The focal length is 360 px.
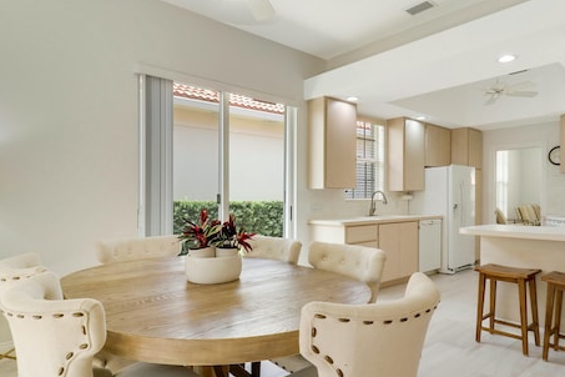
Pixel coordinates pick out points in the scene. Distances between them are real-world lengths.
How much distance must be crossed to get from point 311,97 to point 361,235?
69.1 inches

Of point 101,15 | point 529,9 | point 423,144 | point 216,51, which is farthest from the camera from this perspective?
point 423,144

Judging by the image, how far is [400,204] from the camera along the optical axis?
5823mm

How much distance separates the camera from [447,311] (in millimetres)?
3527

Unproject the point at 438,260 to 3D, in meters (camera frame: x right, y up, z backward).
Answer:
(2.40, -1.10, -5.35)

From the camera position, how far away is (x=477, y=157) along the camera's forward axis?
620cm

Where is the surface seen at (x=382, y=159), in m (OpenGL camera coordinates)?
(1.58, 0.45, -5.63)

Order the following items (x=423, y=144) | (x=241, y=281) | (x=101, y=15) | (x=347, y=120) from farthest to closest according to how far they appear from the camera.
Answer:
(x=423, y=144) → (x=347, y=120) → (x=101, y=15) → (x=241, y=281)

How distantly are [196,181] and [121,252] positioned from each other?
1.24m

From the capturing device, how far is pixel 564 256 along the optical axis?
259 centimetres

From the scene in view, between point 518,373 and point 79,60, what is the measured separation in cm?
393

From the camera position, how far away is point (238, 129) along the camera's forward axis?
404 centimetres

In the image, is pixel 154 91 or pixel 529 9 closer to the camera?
pixel 529 9

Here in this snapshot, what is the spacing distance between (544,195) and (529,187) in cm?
404

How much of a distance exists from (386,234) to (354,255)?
274 centimetres

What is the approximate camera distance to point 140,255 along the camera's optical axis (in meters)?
2.62

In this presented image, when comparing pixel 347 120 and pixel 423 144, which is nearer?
pixel 347 120

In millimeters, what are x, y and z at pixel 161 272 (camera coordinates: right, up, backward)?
(-632, -450, -1969)

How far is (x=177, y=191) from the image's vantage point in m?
3.53

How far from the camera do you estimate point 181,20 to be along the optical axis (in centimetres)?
358

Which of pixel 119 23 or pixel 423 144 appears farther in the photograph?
pixel 423 144

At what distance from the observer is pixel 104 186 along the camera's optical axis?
3.13 metres

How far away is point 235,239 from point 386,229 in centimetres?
316
